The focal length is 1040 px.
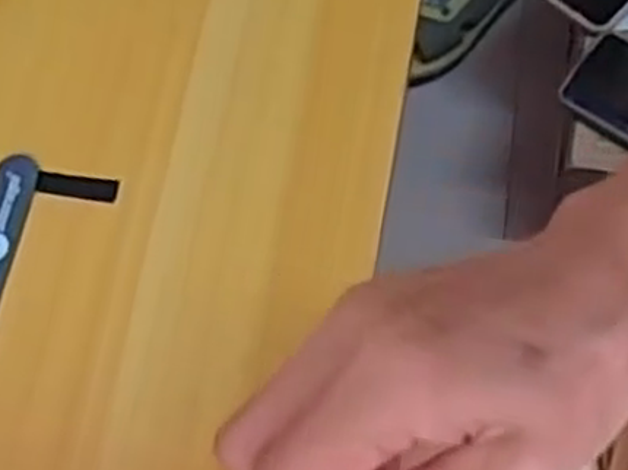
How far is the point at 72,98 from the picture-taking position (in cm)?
50.5

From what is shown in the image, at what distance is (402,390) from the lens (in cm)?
23.5

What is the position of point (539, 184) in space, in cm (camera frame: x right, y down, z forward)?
(21.7, -4.9, 98.8)

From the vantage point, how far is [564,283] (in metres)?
0.253

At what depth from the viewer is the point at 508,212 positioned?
97.1 centimetres

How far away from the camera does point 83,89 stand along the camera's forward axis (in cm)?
50.5

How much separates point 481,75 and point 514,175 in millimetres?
102

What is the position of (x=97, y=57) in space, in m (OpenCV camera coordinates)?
(-0.104, -0.085, 0.504)

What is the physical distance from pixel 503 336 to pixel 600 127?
0.578 m

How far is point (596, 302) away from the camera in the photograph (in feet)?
0.818

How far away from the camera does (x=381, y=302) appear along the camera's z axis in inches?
9.90

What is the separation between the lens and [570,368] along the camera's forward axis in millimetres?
243

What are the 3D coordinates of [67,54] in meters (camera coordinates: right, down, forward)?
(-0.117, -0.086, 0.502)

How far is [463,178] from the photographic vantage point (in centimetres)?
97.1
